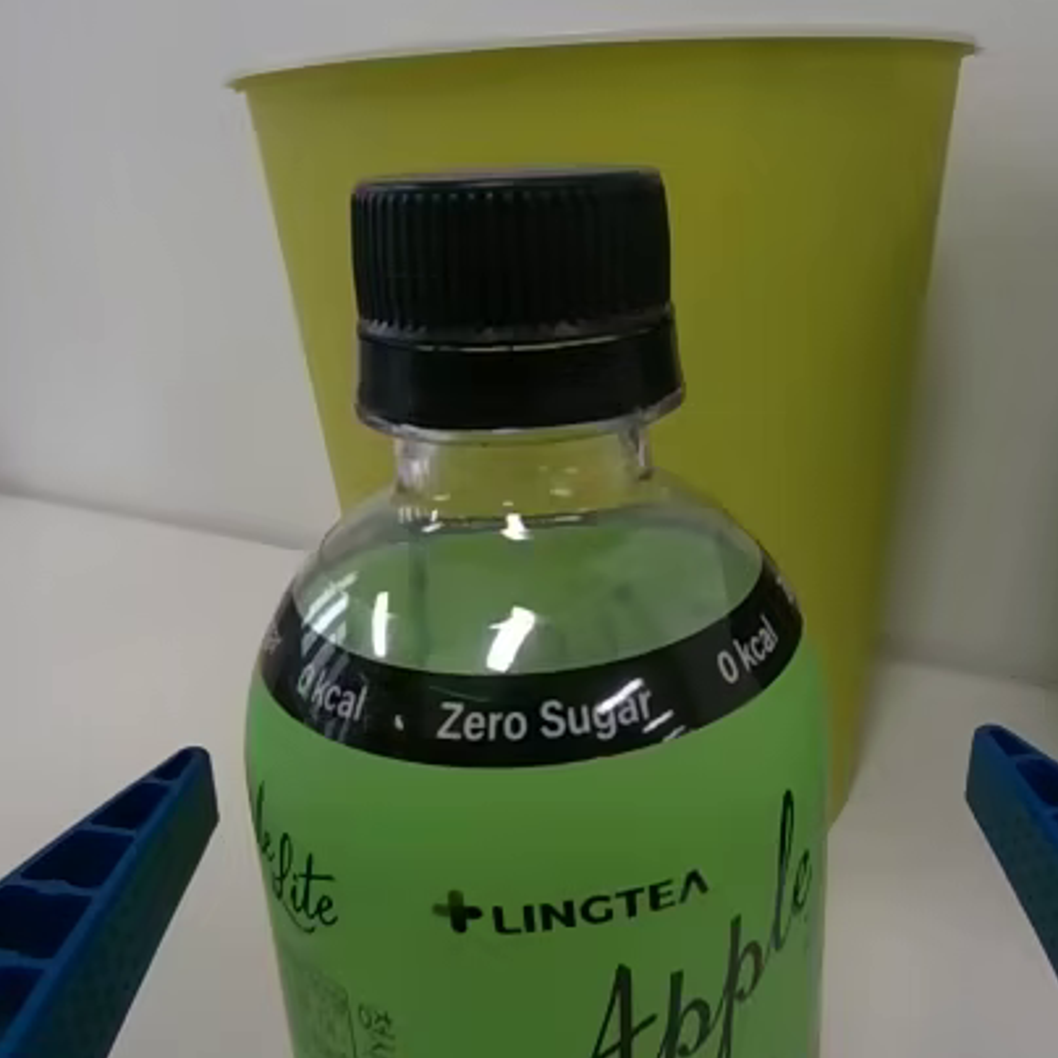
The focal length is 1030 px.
Is the breadth of the black bottle cap at (477,299) smaller than 5 centimeters?
A: No B: Yes
Answer: B
